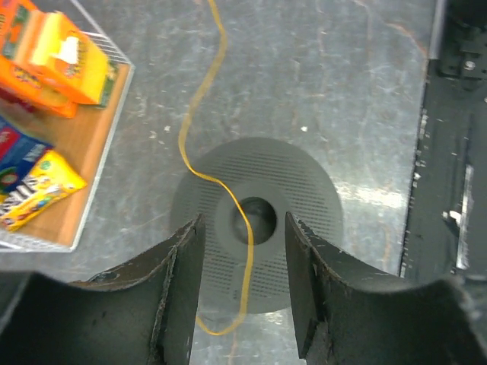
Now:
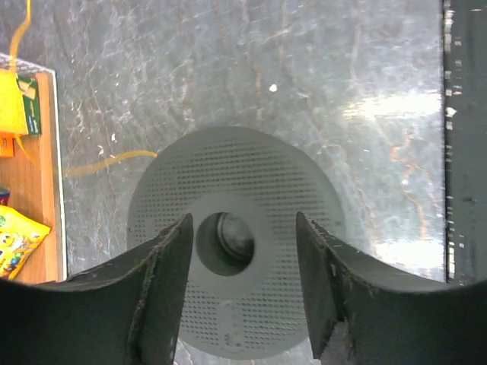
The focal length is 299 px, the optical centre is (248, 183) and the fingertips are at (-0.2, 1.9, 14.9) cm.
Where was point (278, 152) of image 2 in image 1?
[303, 169]
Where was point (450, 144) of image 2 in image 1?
[414, 196]
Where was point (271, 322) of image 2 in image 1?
[275, 284]
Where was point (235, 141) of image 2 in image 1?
[270, 156]
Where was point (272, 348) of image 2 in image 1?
[271, 306]
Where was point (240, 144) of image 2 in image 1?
[273, 159]
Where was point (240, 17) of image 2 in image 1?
[292, 76]
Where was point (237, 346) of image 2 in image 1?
[243, 301]
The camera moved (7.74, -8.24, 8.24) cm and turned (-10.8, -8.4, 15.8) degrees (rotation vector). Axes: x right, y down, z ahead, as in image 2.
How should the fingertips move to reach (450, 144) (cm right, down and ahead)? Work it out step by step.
Same point in image 1: (414, 196)
Lens distortion: small
Without the rotation = (414, 196) rotated by (10.8, 8.4, -15.8) degrees = (470, 80)
Parallax in y = 80 - 144 = -64 px
Pixels from centre = 80 - 183 = -103 px
Depth = (focal length * move down - pixels from centre * move ahead) / parallax = (299 * (-8.24) - (-103) * 8.24) / (-64) = (-2463.76 - (-848.72)) / (-64) = -1615.04 / (-64) = 25.2 cm
Right of the camera: about 17.3 cm
Down from the camera: about -3.3 cm
From the fingertips = (right, down, depth) - fingertips = (17.3, -3.3, 25.2) - (-0.2, 1.9, 14.9) = (17.5, -5.2, 10.3) cm
Between the fingers? no
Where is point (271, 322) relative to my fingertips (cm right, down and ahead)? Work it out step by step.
Same point in image 1: (275, 284)
Lens distortion: small
Without the rotation = (275, 284) rotated by (10.8, 8.4, -15.8) degrees = (336, 210)
Parallax in y = 210 - 322 = -112 px
Pixels from centre = 210 - 183 = 27 px
Depth = (focal length * move down - pixels from centre * move ahead) / parallax = (299 * (-8.24) - 27 * 8.24) / (-112) = (-2463.76 - 222.48) / (-112) = -2686.24 / (-112) = 24.0 cm
Right of the camera = (x - centre x) * depth / focal length = (271 - 248) * 24.0 / 299 = 1.8 cm
Down from the camera = (y - centre y) * depth / focal length = (322 - 183) * 24.0 / 299 = 11.2 cm
From the fingertips = (right, down, depth) - fingertips = (1.8, 11.2, 24.0) - (-0.2, 1.9, 14.9) = (2.0, 9.3, 9.1) cm
Between the fingers? no
